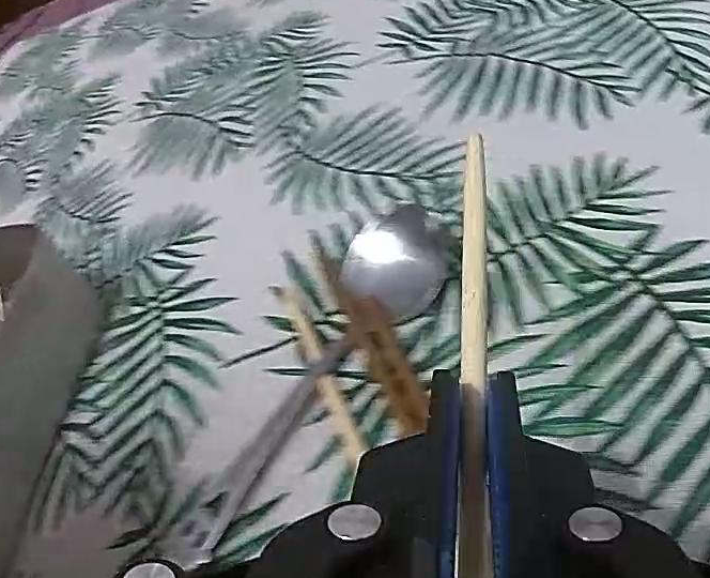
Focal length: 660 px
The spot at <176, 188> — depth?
About 371 millimetres
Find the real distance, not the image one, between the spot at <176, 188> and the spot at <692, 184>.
About 274 millimetres
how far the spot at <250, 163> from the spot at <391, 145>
About 85 millimetres
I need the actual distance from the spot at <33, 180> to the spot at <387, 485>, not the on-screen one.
About 479 millimetres
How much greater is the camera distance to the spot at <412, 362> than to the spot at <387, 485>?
About 138 millimetres
